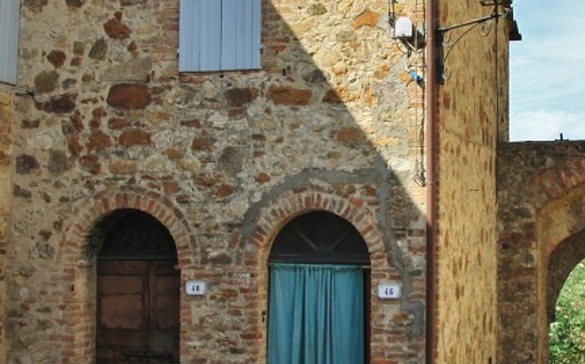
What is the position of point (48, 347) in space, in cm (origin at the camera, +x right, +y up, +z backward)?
(-248, -167, -1045)

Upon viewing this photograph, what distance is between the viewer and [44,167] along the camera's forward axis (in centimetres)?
1050

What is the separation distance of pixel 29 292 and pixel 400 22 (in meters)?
4.76

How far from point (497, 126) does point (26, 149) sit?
6.18m

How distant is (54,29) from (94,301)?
2902 millimetres

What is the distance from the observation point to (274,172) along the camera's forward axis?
31.8ft

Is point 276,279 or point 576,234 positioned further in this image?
point 576,234

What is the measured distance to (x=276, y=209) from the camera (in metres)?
9.67

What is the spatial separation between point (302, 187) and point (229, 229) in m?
0.86

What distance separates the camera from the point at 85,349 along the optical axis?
10.6 m

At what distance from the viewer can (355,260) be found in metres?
9.65

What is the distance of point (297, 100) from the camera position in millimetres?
9649

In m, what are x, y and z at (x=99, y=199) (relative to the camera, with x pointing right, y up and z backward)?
(-1.96, -0.17, -10.27)

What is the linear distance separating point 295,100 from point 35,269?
328 centimetres

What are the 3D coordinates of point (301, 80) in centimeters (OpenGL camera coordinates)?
(9, 100, -965)

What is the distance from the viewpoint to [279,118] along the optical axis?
970cm

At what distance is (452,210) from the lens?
32.6 feet

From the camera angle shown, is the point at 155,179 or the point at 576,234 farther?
the point at 576,234

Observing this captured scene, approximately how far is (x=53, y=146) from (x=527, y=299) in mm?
6335

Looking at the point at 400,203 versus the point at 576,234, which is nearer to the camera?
the point at 400,203

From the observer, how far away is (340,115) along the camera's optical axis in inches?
374
